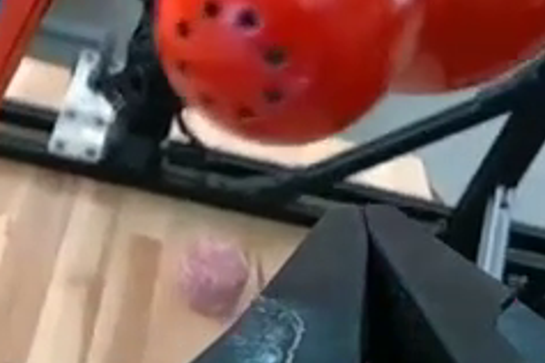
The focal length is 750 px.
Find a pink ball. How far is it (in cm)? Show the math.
Position in the image: (217, 267)
Opposite edges: (200, 314), (224, 242)
Apparent size = √((224 - 200)² + (314 - 242)²) = 76 px
Physical size ≈ 6.5 cm
Depth = focal length × physical size / apparent size = 750 × 6.5 / 76 = 64.1 cm
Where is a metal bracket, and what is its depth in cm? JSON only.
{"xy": [83, 118], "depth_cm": 77.8}
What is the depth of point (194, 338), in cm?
62.8
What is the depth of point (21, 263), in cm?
63.5
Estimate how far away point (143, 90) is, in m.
0.751
